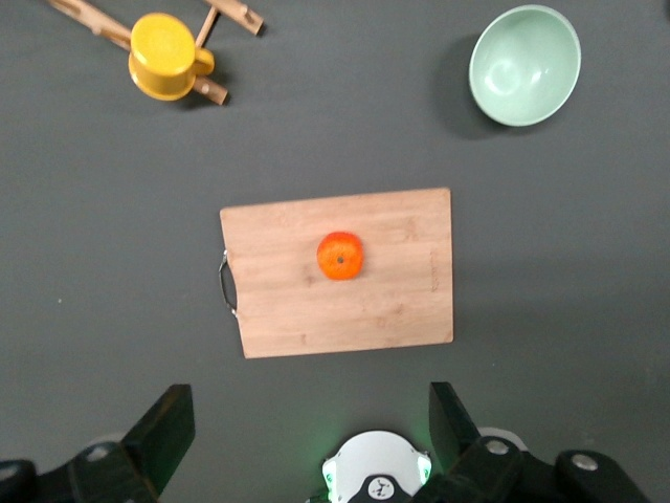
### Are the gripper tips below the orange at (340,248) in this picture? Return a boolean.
True.

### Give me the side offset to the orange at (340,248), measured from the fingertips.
1.3 cm right.

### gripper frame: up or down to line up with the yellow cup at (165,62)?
Up.

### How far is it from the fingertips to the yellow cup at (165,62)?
~43.3 cm.

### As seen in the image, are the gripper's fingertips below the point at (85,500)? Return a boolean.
False.

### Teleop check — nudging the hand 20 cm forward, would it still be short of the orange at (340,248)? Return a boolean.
True

